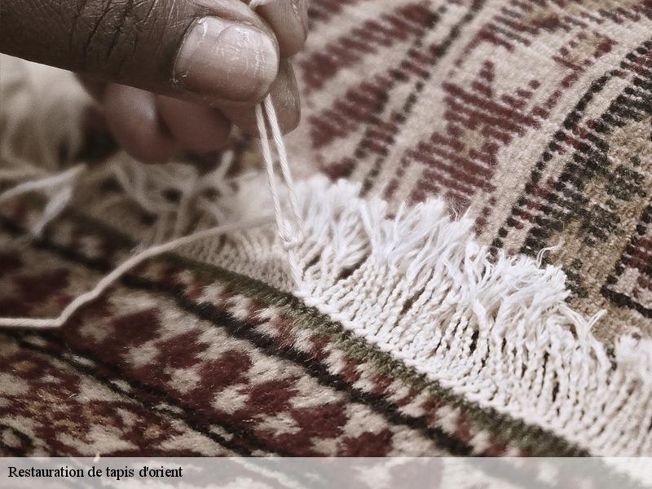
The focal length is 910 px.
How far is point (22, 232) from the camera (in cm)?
16.1
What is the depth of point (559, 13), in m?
0.149
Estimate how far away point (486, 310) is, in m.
0.126
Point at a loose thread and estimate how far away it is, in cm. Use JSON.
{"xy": [282, 222], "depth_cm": 13.3}
